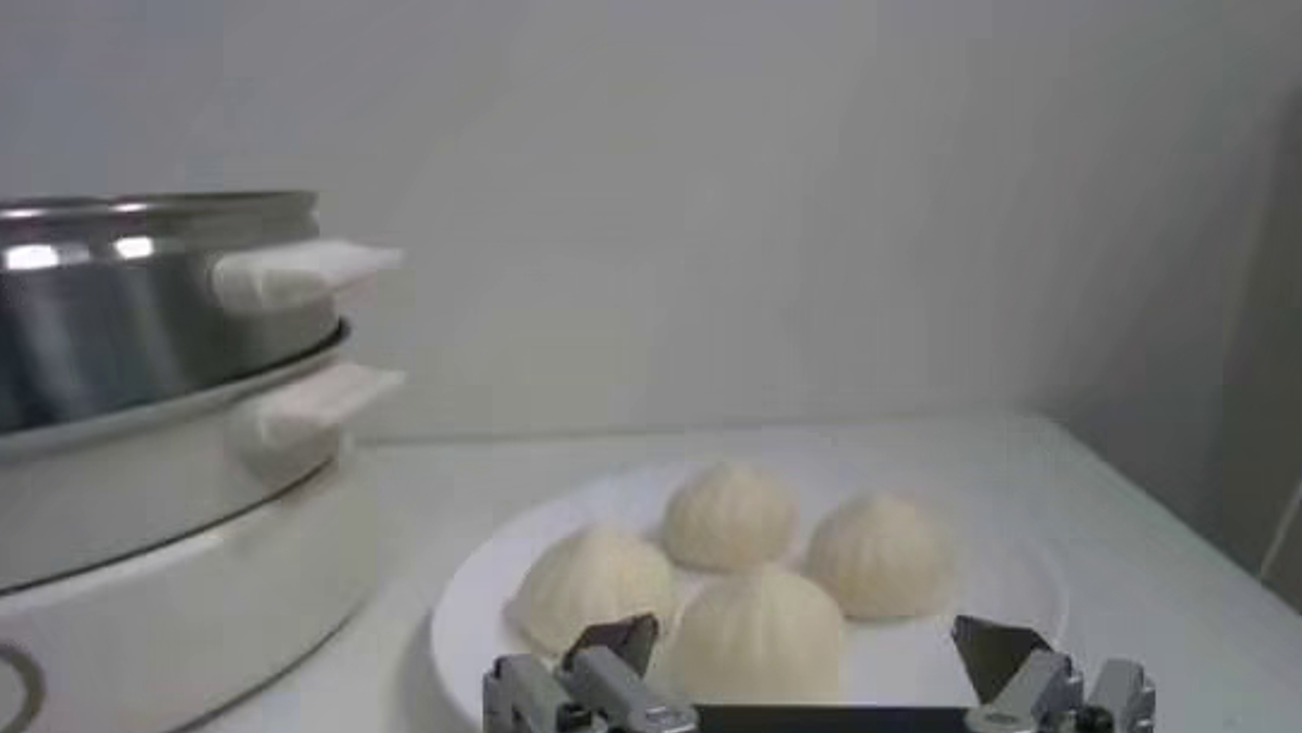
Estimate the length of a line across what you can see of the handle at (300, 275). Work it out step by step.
Actual span ≈ 8.1 cm
Endpoints: (215, 288), (400, 260)
Apparent span = √((400 − 215)² + (288 − 260)²) = 187 px
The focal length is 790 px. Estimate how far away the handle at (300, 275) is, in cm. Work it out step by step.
Distance from the camera = focal length × actual span / apparent span = 790 × 8.1 / 187 = 34.2 cm
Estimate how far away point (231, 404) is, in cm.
33.1
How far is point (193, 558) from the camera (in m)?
0.328
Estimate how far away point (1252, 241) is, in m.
0.691
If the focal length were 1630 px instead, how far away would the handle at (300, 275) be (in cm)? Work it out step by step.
Distance from the camera = focal length × actual span / apparent span = 1630 × 8.1 / 187 = 70.6 cm
